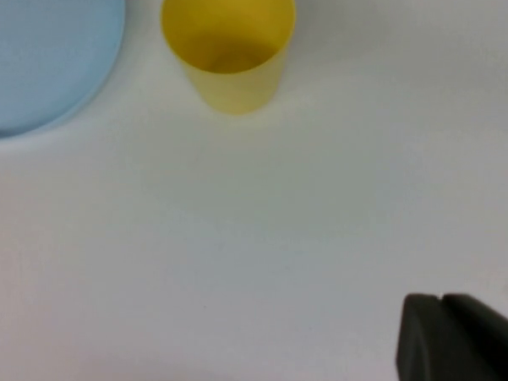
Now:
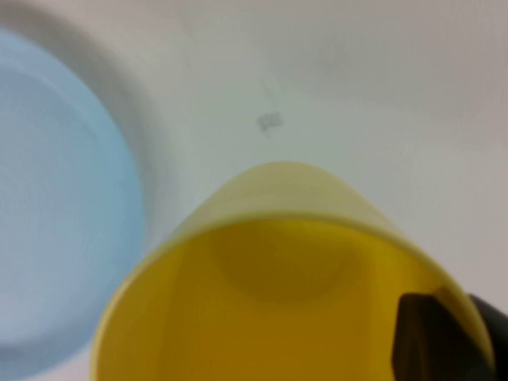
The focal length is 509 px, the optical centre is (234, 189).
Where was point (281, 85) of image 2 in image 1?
out of view
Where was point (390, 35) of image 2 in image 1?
out of view
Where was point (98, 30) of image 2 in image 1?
out of view
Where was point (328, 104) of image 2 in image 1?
out of view
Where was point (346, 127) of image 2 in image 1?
out of view
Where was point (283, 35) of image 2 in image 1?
out of view
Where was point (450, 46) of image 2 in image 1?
out of view
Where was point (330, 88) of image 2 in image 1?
out of view
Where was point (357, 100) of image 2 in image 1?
out of view
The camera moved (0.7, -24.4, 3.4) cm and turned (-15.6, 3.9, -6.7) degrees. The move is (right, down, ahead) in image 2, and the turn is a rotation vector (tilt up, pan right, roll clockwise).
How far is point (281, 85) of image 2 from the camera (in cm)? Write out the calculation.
In image 1: out of view, so can't triangulate
Estimated depth ≈ 30.3 cm
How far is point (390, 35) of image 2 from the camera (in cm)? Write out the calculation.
In image 1: out of view, so can't triangulate
Estimated depth ≈ 30.1 cm
